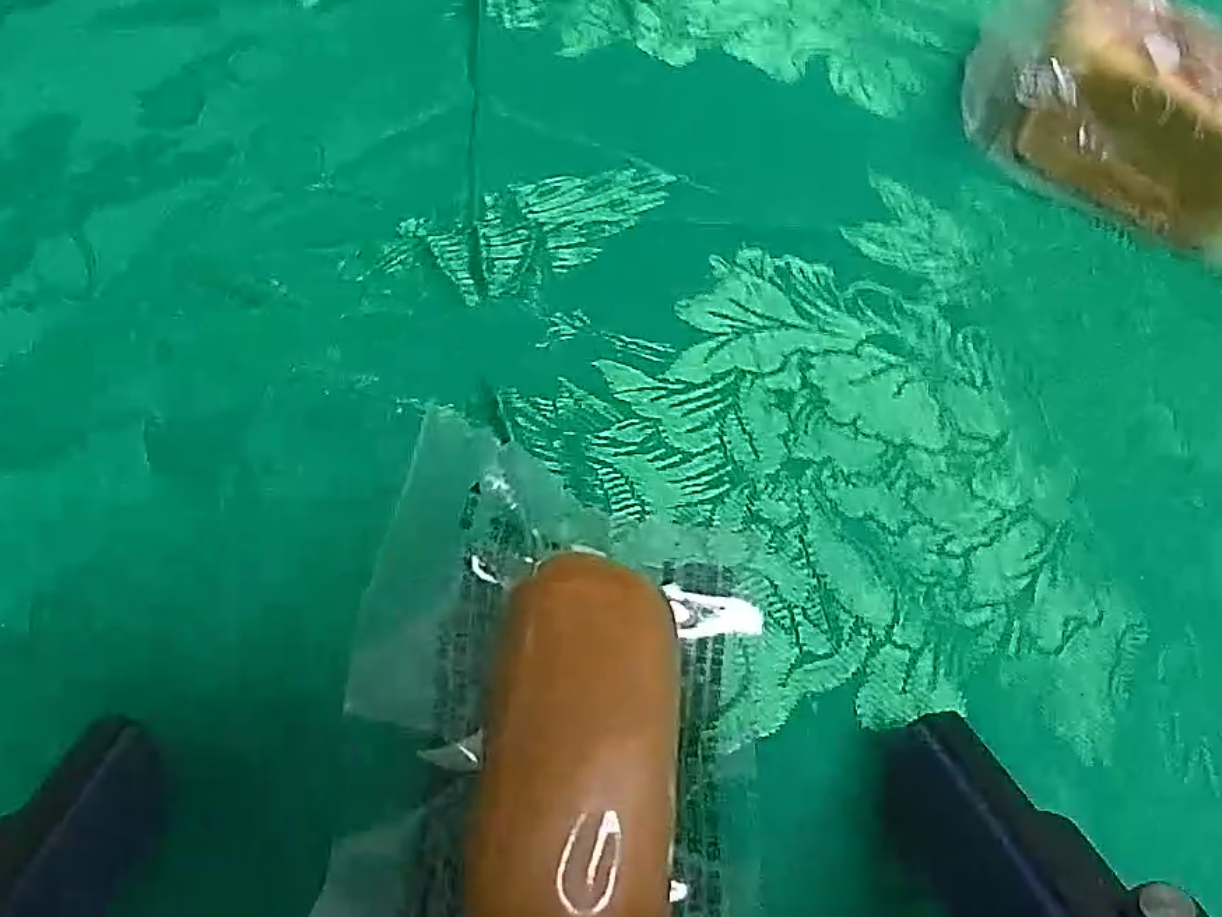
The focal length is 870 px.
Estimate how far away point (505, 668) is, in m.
0.102
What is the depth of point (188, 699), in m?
0.119
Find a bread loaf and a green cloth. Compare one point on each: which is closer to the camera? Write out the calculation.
Bread loaf: at (565, 860), depth ≈ 8.5 cm
Green cloth: at (596, 147), depth ≈ 19.5 cm
Compare the depths: 8.5 < 19.5
Answer: bread loaf
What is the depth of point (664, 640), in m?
0.105
